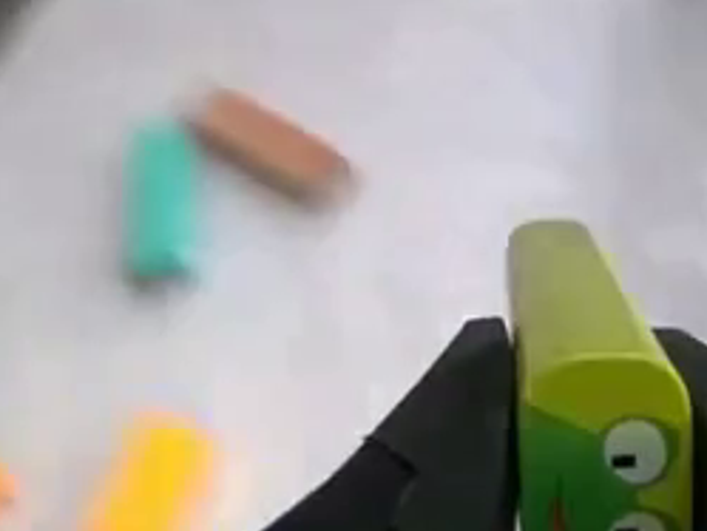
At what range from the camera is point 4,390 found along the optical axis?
0.36 m

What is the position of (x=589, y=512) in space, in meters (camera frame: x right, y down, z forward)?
(0.020, 0.021, 0.078)

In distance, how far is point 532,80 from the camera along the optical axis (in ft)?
1.35

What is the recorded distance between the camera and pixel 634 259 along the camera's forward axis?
0.35 metres

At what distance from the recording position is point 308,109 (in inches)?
16.68

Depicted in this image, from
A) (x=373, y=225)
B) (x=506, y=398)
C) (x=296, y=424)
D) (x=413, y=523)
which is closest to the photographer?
(x=413, y=523)

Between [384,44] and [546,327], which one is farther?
[384,44]

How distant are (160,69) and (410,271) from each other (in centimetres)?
17.4

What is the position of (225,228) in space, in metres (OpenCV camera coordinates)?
(-0.051, -0.016, 0.392)

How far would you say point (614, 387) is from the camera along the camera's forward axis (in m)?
0.08

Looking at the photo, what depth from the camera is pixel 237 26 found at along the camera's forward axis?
0.46 m

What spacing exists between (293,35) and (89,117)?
0.10 m

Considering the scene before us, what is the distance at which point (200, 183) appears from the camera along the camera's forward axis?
40.8 centimetres

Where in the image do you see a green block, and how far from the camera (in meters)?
(592, 455), 0.078 meters

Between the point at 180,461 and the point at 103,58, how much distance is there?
23.0 cm

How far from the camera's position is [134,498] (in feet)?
1.03

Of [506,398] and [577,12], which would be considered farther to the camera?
[577,12]

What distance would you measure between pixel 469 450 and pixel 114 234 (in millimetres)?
345
